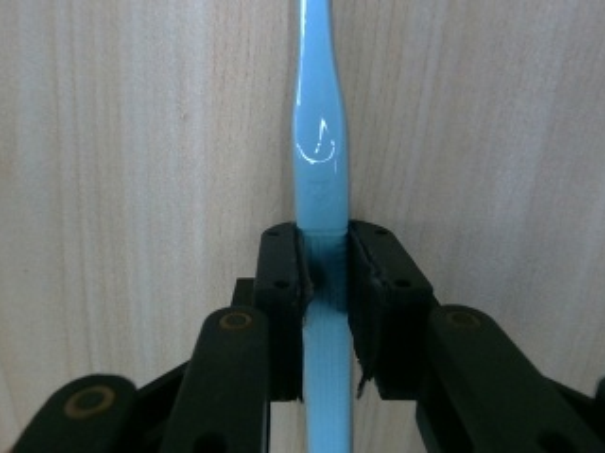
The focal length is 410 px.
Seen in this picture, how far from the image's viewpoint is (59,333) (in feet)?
0.387

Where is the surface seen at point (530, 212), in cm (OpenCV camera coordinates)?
(5.8, -0.4, 10.5)

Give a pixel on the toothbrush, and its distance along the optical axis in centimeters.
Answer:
(320, 142), 8.5 centimeters

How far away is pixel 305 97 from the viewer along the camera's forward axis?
86mm

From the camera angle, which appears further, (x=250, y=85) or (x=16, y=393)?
(x=16, y=393)

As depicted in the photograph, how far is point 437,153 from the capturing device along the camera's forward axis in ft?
0.332

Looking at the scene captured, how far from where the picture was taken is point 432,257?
109 millimetres

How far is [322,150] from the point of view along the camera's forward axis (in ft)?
0.280

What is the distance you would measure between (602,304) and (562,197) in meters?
0.034

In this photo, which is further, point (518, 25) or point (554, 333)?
point (554, 333)

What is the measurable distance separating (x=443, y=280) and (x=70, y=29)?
4.36 inches

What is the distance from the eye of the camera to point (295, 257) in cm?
8.0

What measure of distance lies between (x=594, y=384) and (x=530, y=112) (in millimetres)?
83

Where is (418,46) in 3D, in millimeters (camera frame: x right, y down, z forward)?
(26, -41, 94)

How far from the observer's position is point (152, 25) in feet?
0.302

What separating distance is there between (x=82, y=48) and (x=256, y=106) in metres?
0.043

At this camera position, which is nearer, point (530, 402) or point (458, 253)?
point (530, 402)

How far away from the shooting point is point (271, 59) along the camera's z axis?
0.095 metres
